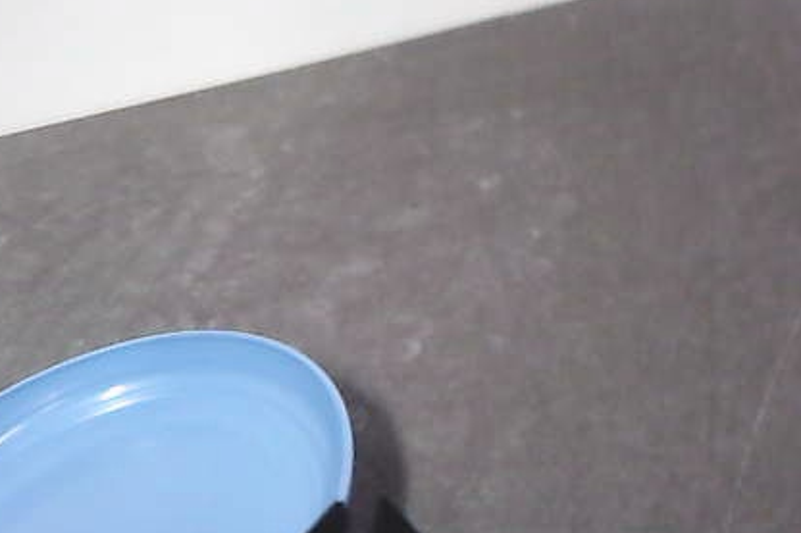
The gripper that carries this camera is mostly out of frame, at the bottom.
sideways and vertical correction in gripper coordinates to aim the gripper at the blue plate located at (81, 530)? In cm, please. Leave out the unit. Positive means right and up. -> [-9.9, -11.1]
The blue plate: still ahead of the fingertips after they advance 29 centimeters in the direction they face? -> No
